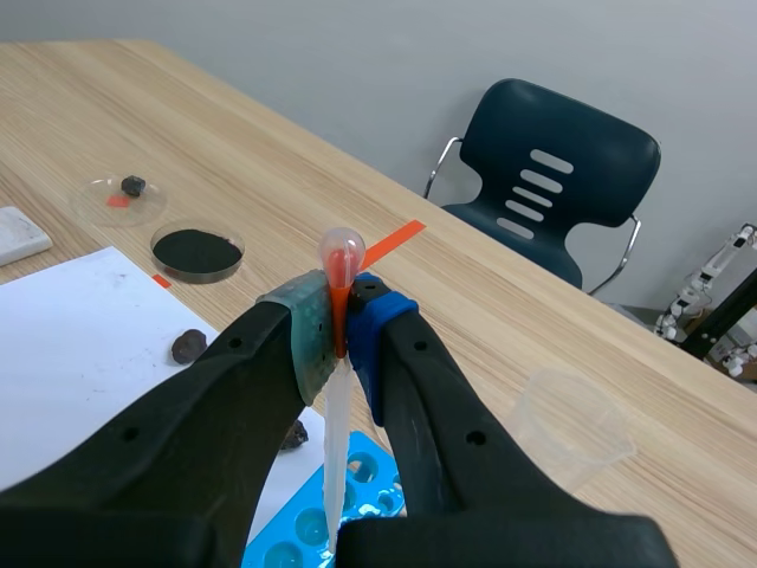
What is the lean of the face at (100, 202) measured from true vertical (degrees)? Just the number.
90
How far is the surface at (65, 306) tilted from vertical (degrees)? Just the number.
89
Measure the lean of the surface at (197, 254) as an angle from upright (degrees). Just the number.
88
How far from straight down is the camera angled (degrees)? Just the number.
51
